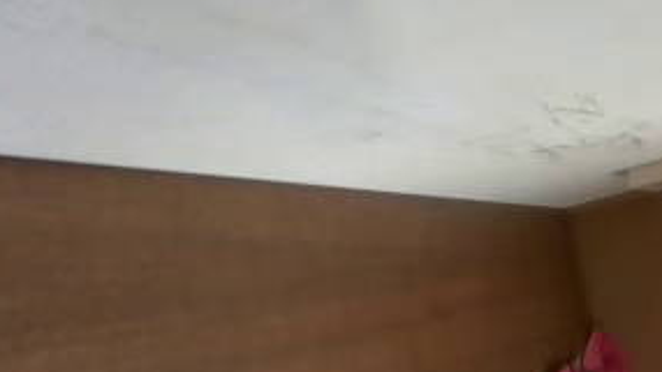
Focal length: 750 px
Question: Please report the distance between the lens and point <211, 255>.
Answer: 44.6 cm.

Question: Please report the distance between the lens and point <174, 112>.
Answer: 33.4 cm.

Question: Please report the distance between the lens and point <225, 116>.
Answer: 35.0 cm.

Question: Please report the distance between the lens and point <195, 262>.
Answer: 43.6 cm.

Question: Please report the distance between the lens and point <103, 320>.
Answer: 37.9 cm.

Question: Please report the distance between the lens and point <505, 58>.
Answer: 33.5 cm.

